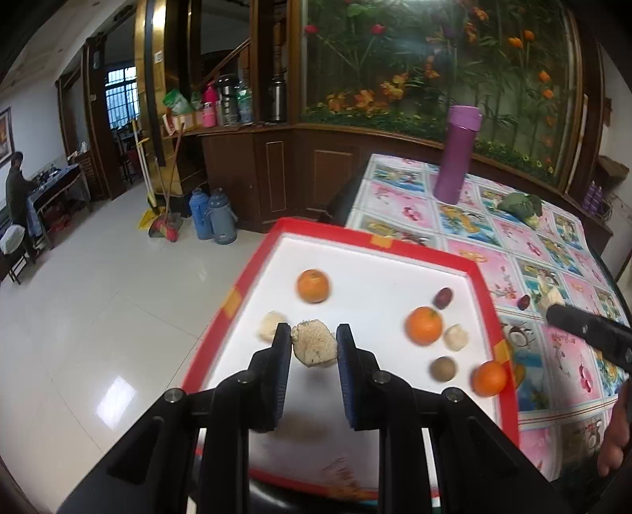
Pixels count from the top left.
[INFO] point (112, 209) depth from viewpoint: 223 cm
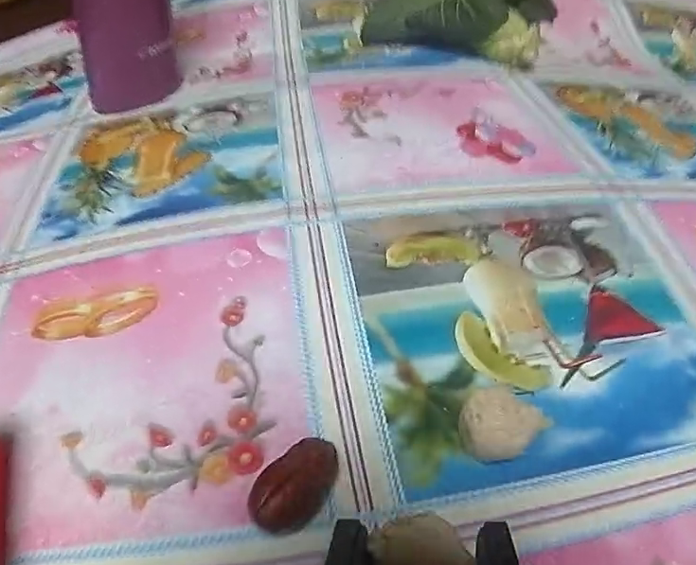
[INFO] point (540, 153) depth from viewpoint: 29 cm
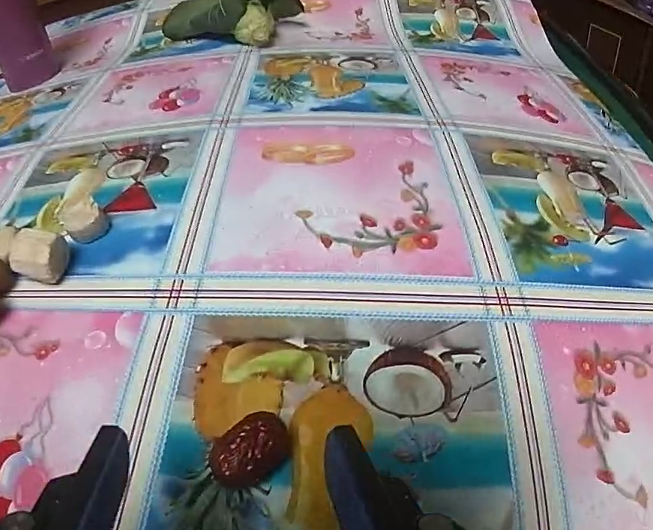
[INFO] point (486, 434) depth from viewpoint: 15 cm
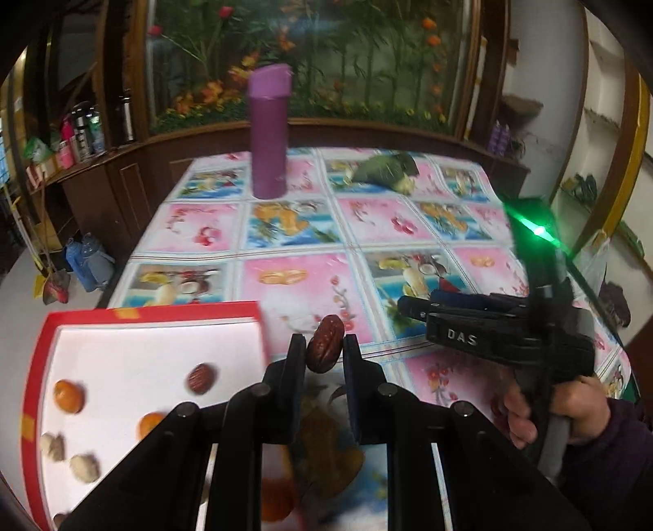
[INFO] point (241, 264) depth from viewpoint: 29 cm
